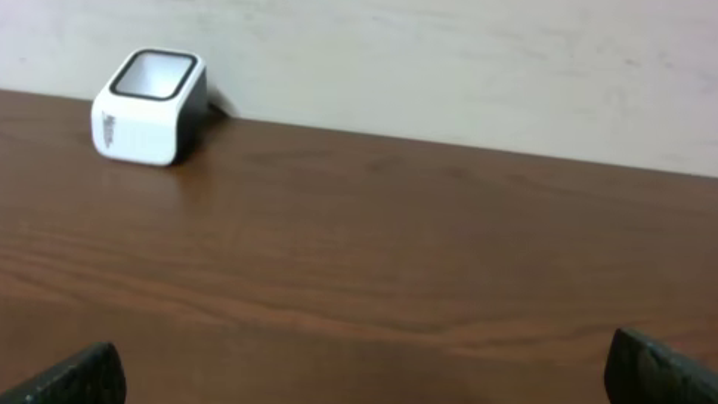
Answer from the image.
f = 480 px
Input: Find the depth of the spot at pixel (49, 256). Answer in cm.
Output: Around 35.4 cm.
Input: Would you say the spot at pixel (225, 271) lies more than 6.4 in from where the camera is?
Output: Yep.
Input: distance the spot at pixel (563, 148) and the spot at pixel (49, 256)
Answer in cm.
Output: Around 56.4 cm.
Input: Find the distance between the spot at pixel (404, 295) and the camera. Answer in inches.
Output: Around 14.3 in.
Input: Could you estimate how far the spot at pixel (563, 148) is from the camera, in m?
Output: Around 0.609 m.
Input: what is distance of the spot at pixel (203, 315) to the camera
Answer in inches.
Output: Around 12.7 in.
